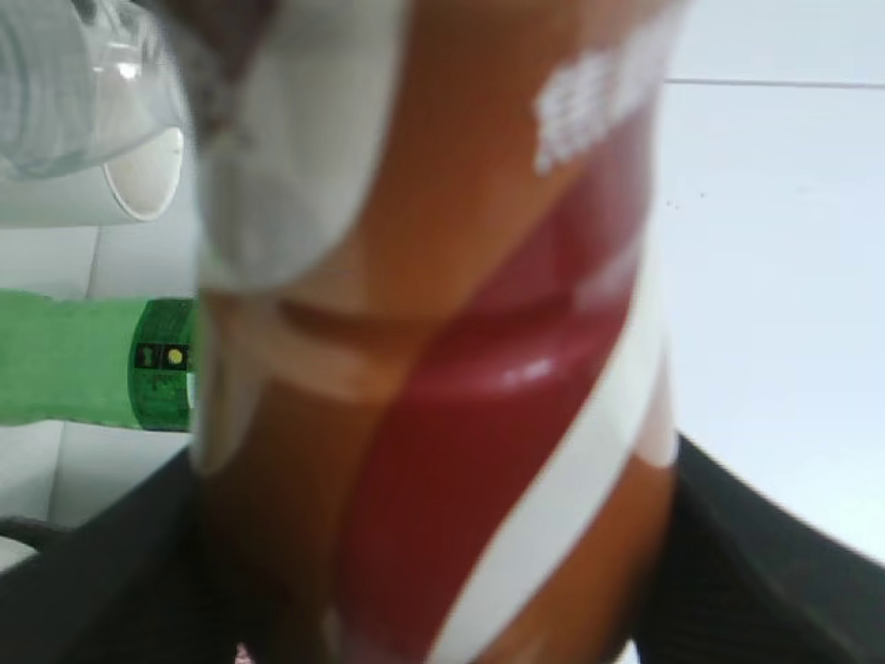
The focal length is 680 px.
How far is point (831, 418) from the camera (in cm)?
44.0
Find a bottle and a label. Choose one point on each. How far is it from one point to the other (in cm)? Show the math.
Bottle: at (108, 363), depth ~ 28.1 cm
Label: at (161, 356), depth ~ 27.8 cm
Difference in the image plane ~ 2.3 cm
Depth difference = 28.1 - 27.8 = 0.3 cm
Straight-line distance = sqrt(difference in the image plane**2 + depth difference**2) = sqrt(2.3**2 + 0.3**2) = 2.3 cm
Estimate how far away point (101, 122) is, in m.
0.179
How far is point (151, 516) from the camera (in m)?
0.079
